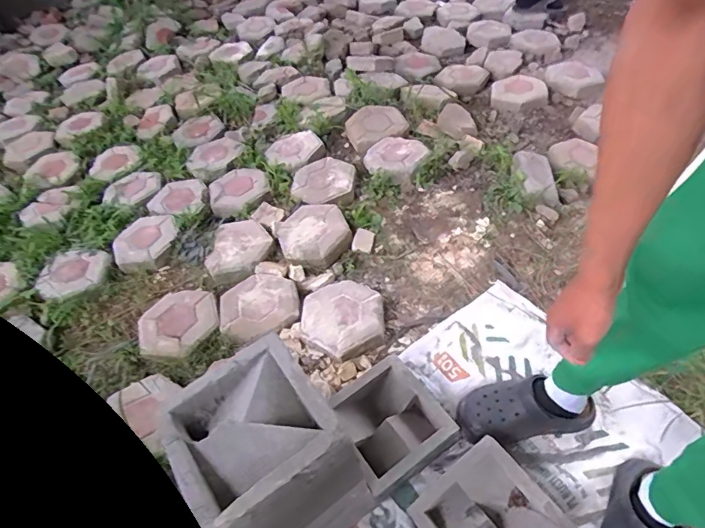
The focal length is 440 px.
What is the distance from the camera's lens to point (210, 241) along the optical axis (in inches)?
49.39

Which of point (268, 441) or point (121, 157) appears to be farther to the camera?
point (121, 157)

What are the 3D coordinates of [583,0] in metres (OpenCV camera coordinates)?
(1.126, -1.283, 2.131)

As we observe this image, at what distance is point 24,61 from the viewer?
5.616 feet

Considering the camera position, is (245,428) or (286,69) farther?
(286,69)

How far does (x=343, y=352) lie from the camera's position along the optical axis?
0.986 m

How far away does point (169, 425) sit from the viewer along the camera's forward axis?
1.829 feet

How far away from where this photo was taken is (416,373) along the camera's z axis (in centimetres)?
98.1

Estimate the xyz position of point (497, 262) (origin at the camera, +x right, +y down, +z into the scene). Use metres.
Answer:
(0.380, -0.005, 1.146)

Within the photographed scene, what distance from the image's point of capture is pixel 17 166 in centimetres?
154.2

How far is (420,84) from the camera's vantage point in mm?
1679

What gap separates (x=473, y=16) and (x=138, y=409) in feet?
7.096

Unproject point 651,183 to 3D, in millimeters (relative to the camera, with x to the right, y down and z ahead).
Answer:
(259, -70, 379)

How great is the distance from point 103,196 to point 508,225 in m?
1.214

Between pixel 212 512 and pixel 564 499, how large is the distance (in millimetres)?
637

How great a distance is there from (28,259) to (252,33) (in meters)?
1.407

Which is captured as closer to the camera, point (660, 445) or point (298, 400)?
point (298, 400)

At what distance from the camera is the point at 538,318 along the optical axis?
3.377ft

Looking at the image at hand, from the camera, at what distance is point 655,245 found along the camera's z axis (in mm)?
500

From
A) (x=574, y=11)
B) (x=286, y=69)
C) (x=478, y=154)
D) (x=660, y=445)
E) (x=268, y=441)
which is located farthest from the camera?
(x=574, y=11)

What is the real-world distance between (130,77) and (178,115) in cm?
35.7

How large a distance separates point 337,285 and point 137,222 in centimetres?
64.5

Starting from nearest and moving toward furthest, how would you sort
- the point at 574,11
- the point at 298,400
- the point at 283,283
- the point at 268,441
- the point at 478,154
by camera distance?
the point at 268,441 → the point at 298,400 → the point at 283,283 → the point at 478,154 → the point at 574,11
